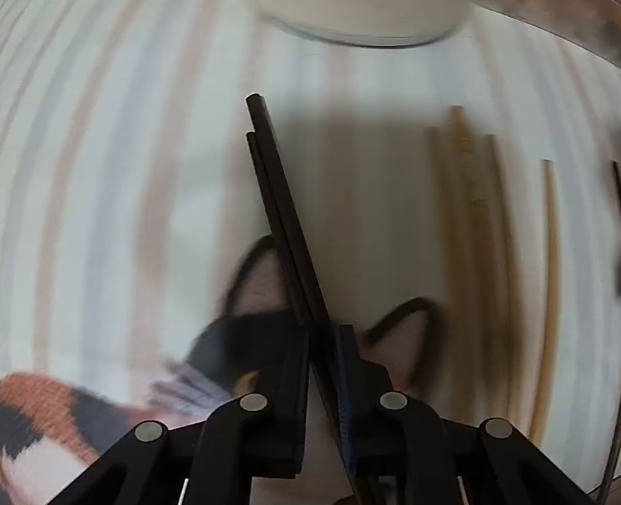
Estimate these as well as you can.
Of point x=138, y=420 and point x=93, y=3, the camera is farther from point x=93, y=3.
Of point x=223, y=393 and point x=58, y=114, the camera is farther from point x=58, y=114.
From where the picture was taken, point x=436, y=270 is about 5.3 inches away.
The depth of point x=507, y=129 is 5.9 inches.
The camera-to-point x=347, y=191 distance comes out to 5.5 inches.
